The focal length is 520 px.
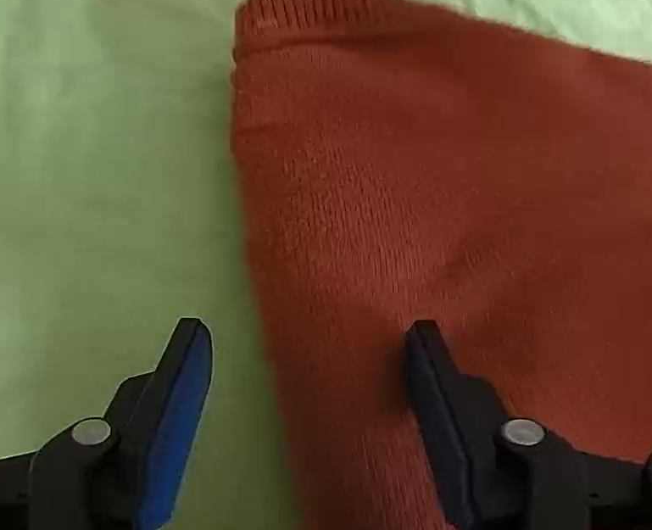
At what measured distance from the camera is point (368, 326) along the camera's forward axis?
12.5cm

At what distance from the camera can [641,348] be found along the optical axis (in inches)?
5.36

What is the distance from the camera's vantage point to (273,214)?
0.457 ft

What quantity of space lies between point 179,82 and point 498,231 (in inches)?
5.43

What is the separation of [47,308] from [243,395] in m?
0.068

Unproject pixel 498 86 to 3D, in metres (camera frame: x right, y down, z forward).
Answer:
(0.062, -0.062, 0.172)

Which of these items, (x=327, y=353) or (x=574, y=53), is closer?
(x=327, y=353)

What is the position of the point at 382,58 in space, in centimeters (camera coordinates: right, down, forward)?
(2.0, -7.1, 17.1)

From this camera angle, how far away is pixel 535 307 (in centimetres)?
13.7

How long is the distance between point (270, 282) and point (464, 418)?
64 millimetres

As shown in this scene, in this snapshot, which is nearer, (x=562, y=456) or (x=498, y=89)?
(x=562, y=456)

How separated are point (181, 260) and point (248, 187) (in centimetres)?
3.6

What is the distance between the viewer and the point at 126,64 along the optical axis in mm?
201

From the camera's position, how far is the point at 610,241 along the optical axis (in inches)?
5.97

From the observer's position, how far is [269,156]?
5.79 inches

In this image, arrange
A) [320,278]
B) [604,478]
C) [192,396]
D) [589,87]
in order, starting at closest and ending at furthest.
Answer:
1. [604,478]
2. [192,396]
3. [320,278]
4. [589,87]

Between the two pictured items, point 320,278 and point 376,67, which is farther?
point 376,67

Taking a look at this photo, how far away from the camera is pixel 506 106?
168 mm

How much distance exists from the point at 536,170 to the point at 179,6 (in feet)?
0.581

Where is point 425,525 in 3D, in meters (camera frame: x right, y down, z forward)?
(0.022, 0.058, 0.105)

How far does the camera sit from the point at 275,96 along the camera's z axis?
156 mm

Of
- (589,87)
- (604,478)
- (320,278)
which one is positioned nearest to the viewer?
(604,478)

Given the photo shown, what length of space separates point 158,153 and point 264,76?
0.169ft
